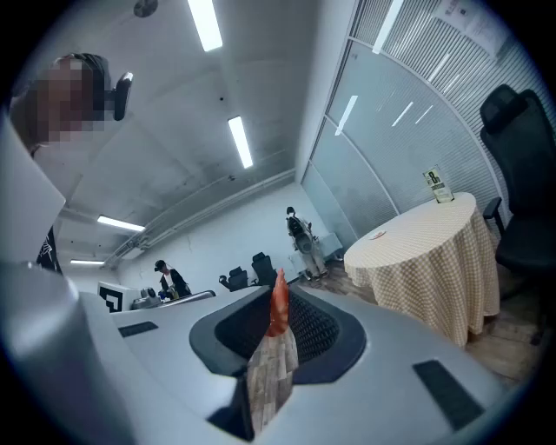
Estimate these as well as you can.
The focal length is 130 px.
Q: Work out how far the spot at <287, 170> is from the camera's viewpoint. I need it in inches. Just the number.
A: 136.4
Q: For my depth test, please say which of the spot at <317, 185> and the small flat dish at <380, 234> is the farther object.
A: spot at <317, 185>
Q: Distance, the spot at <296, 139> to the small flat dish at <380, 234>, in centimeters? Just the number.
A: 259.6
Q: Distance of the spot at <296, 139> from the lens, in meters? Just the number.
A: 2.620
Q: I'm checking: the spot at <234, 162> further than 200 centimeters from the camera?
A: Yes
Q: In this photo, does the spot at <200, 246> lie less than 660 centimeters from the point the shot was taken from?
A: Yes
